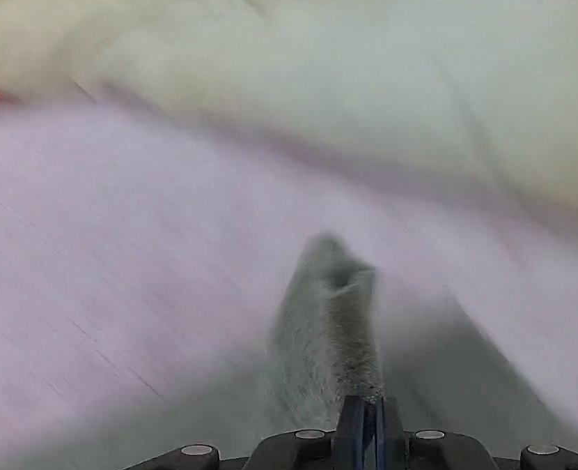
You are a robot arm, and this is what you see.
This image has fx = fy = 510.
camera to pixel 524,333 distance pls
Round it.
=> 10 inches.
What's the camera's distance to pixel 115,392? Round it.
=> 12 inches.
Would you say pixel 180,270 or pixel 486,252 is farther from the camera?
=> Pixel 180,270.
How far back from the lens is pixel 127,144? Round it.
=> 22 inches.
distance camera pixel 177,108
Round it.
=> 22 inches.
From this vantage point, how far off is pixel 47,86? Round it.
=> 31 inches.
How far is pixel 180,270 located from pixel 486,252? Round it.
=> 8 inches.
